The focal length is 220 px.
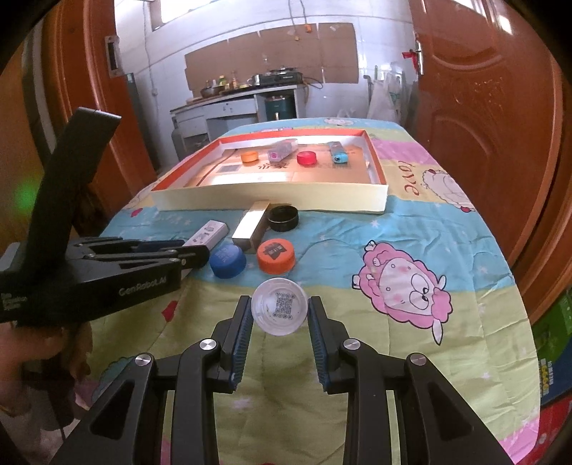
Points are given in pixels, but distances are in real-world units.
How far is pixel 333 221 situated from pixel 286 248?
0.06m

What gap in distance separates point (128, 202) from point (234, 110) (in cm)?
159.1

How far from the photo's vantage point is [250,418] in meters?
0.09

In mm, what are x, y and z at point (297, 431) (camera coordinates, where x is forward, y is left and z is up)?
(85, -8, -98)

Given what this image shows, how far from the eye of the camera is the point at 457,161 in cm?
53.3

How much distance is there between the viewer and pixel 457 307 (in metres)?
0.12

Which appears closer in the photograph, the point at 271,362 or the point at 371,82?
the point at 271,362

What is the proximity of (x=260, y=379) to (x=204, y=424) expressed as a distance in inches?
3.16

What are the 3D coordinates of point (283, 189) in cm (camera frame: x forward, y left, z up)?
(21.6, -0.2, 5.5)

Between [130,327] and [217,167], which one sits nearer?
[130,327]

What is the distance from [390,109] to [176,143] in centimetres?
207.8

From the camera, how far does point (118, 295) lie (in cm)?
8.1

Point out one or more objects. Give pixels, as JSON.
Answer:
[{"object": "clear cap", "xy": [280, 307]}]

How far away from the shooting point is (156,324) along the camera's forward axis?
0.15 metres

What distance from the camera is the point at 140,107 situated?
6.434ft

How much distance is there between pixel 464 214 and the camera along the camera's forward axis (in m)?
0.19

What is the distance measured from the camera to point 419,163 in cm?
30.0

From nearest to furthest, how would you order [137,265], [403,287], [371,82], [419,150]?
[137,265]
[403,287]
[419,150]
[371,82]
